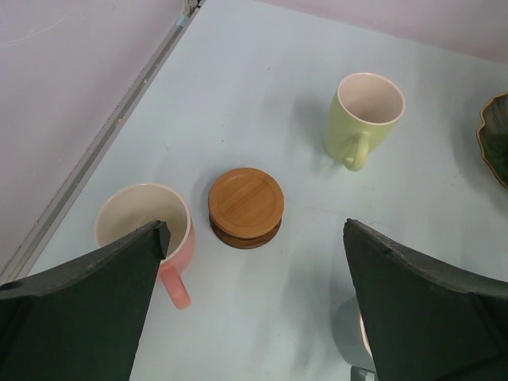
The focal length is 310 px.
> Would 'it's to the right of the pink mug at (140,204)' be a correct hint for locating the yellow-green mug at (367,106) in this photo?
yes
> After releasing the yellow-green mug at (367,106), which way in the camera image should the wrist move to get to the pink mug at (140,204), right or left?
left
